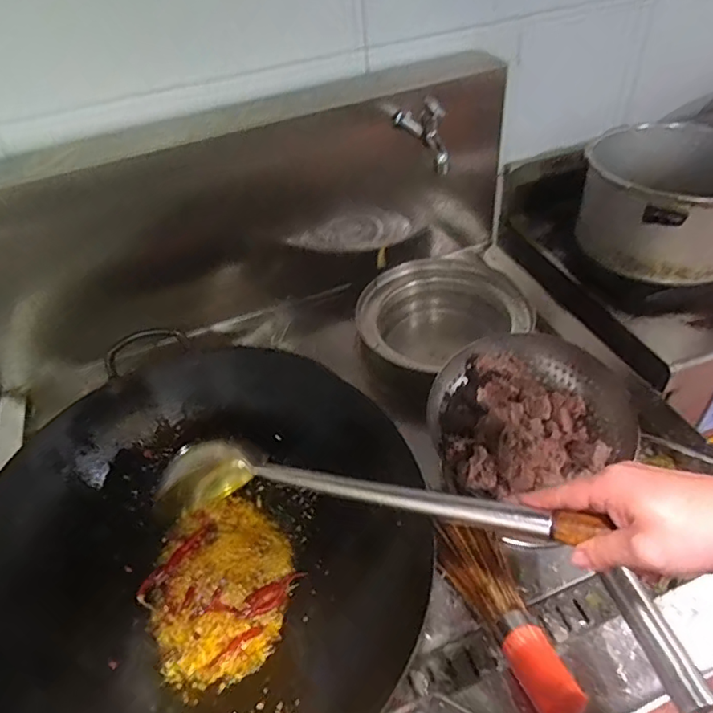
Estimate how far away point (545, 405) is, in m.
0.731
